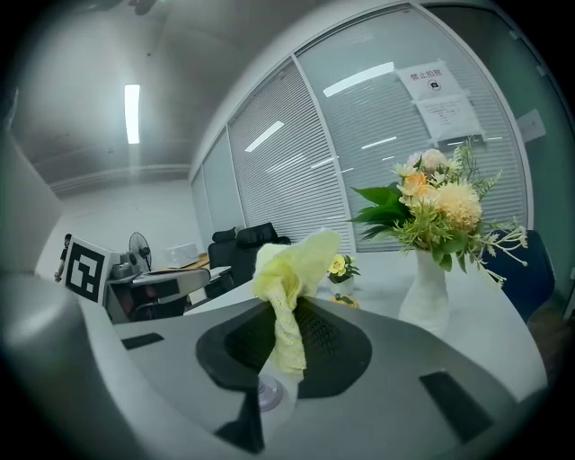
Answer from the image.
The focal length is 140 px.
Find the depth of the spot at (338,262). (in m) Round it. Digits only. 0.38
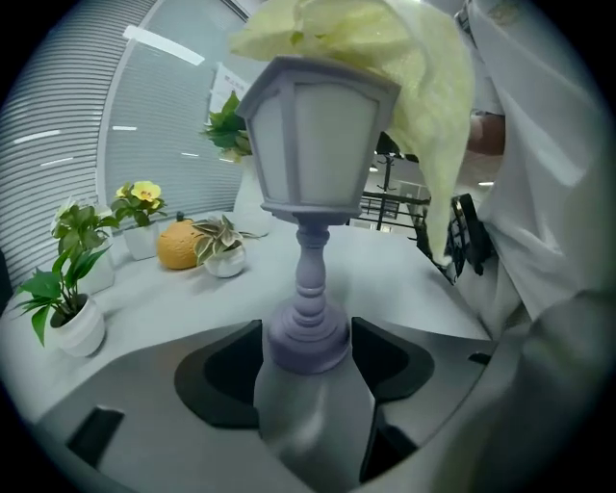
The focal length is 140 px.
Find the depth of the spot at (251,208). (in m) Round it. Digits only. 0.34
